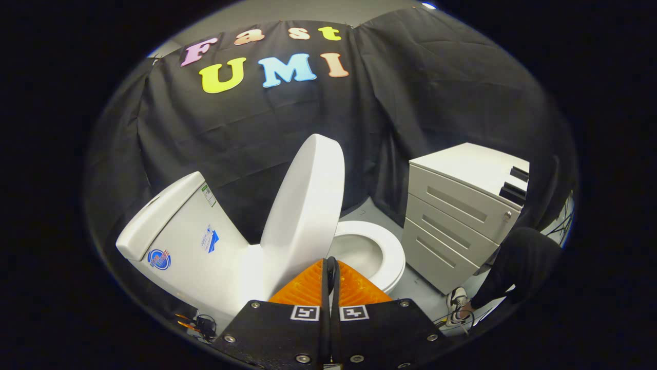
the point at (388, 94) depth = 101.3 cm
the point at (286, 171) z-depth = 114.2 cm
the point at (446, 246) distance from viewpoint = 46.0 cm
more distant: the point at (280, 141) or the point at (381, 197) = the point at (381, 197)
